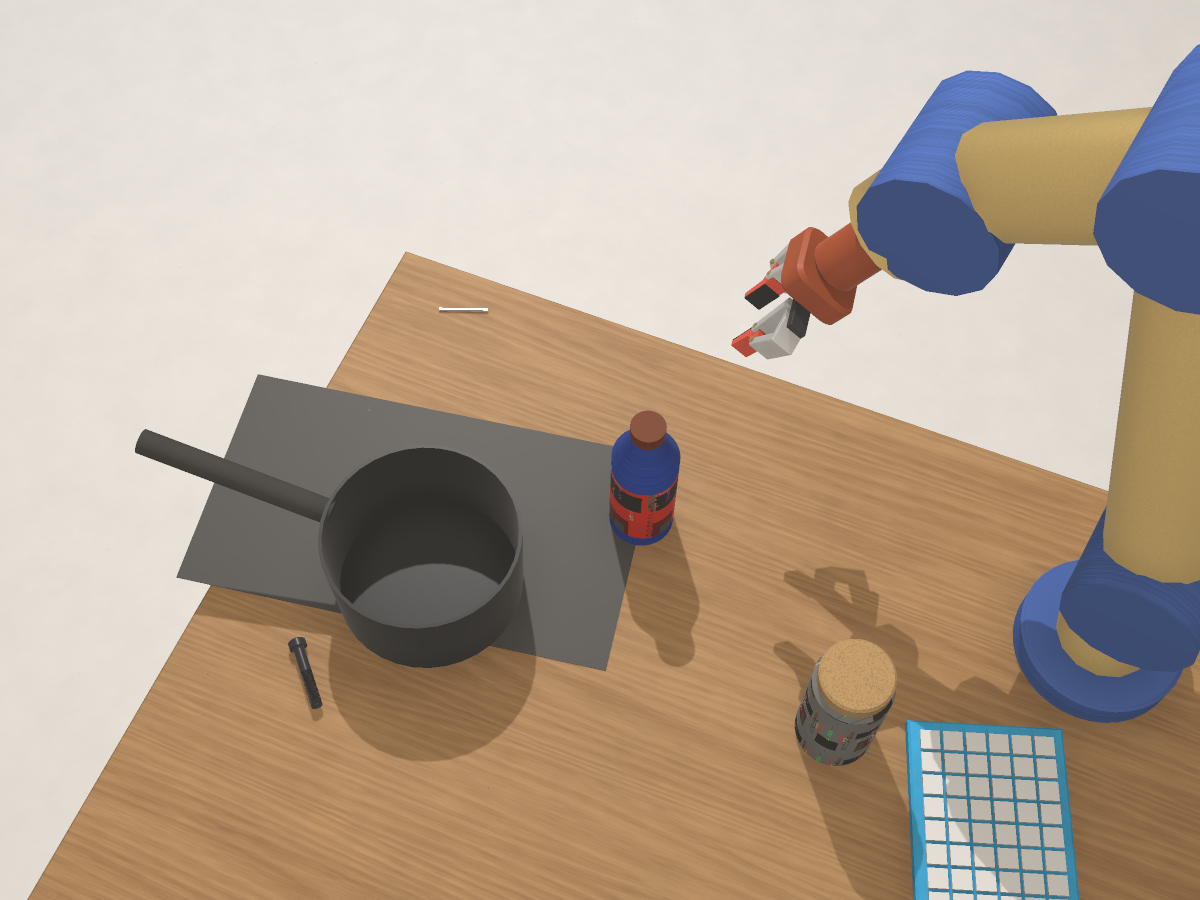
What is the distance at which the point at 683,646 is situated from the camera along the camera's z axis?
4.209 ft

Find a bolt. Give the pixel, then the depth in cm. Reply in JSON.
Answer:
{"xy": [305, 670], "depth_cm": 125.5}

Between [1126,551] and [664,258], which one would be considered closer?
[1126,551]

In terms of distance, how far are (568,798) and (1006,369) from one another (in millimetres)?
1280

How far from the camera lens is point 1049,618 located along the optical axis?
4.141 feet

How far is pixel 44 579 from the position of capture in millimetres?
2055

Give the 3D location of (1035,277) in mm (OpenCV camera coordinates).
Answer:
(688, -272, 2329)

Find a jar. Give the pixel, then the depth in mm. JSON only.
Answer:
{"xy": [845, 702], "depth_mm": 1121}

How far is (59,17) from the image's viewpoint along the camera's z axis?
2578 millimetres

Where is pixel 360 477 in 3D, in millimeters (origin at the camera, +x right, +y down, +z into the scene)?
(-206, 24, 1266)

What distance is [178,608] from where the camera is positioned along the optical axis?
2036 millimetres

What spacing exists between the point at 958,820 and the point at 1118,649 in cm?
19.0

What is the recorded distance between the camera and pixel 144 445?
123.4cm

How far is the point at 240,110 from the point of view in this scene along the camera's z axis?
8.131 ft

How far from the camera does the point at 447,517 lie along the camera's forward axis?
1.34m

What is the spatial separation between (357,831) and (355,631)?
16.7cm

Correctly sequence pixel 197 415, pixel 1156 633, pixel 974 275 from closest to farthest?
pixel 974 275 < pixel 1156 633 < pixel 197 415

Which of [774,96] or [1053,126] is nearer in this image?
[1053,126]

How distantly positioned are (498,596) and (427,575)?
0.396 ft
